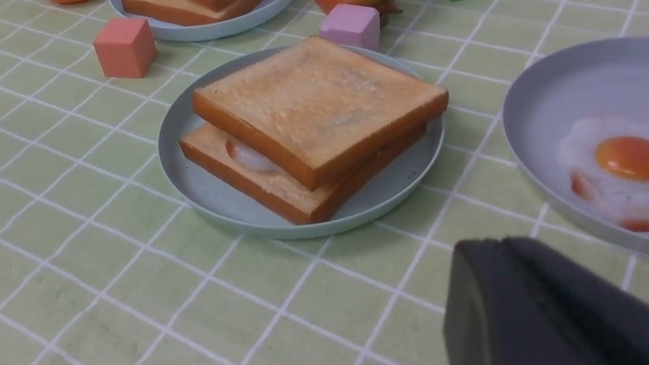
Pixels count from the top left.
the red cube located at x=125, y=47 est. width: 5 cm
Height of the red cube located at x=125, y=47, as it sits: 4 cm
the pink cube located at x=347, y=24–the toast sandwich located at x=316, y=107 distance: 11 cm
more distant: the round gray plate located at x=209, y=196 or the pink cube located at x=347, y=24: the pink cube
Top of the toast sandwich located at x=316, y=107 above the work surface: 5 cm
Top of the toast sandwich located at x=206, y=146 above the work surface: 2 cm
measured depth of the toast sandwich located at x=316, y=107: 43 cm
